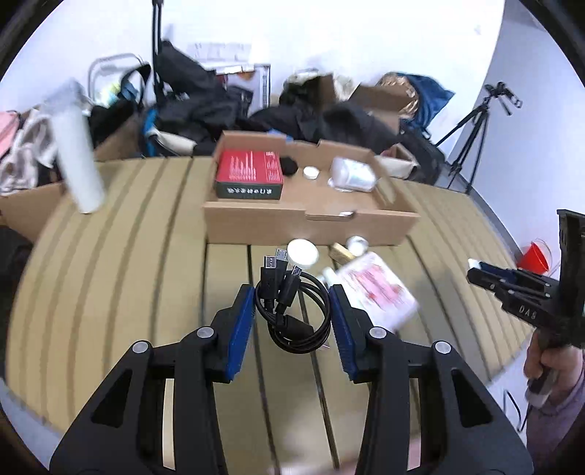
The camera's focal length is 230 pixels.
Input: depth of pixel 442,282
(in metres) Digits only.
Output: 0.322
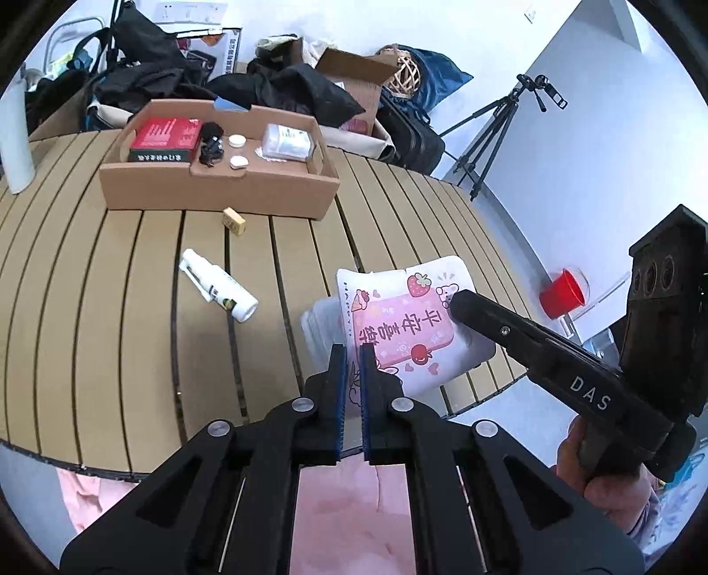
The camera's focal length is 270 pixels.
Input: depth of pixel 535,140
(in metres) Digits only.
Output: 1.721
